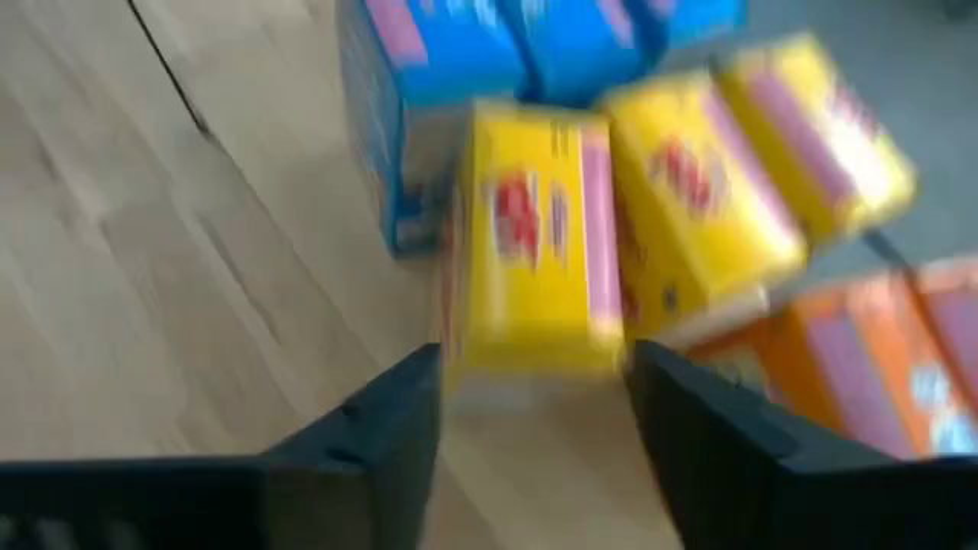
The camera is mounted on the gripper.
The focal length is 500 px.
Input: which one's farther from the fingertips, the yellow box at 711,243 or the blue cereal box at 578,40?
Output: the blue cereal box
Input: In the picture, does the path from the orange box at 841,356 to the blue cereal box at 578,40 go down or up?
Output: up
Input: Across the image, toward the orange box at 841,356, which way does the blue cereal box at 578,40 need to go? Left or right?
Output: right
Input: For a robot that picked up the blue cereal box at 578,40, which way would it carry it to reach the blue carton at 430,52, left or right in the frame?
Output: left
